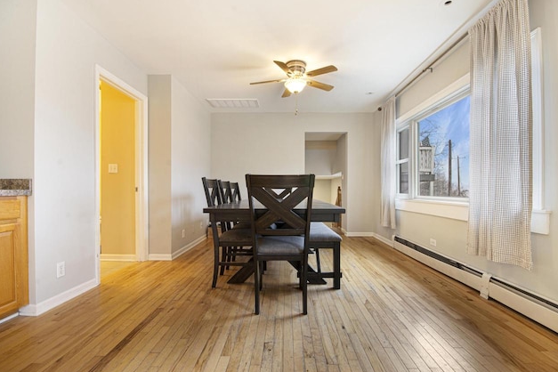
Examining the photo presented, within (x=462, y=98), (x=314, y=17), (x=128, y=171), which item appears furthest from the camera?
(x=128, y=171)

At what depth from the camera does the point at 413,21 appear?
2.35 meters

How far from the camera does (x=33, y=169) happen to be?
188 cm

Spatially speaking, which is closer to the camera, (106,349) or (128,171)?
(106,349)

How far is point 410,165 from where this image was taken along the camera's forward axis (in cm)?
382

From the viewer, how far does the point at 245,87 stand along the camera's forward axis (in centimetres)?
397

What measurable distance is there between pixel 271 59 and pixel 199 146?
220 centimetres

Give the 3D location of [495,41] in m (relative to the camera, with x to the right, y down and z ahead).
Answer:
(1.69, -1.13, 2.08)

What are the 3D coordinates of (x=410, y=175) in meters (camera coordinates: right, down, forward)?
(1.89, -0.15, 3.82)

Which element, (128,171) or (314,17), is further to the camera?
(128,171)

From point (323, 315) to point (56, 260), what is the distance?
81.5 inches

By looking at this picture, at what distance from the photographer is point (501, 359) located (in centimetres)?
138

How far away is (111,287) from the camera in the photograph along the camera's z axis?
2.43 m

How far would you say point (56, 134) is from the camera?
206 cm

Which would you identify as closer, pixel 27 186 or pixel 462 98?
pixel 27 186

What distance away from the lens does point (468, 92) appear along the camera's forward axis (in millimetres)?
2648

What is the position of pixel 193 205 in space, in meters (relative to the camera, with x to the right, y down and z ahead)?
(-1.37, 0.31, 4.27)

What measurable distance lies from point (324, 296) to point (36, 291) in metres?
2.14

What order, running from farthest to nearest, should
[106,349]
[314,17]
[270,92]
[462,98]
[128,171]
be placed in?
[270,92]
[128,171]
[462,98]
[314,17]
[106,349]

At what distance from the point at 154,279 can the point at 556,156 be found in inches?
133

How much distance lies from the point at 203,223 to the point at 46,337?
10.3 ft

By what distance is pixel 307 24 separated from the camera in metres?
2.41

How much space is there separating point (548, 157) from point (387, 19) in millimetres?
1623
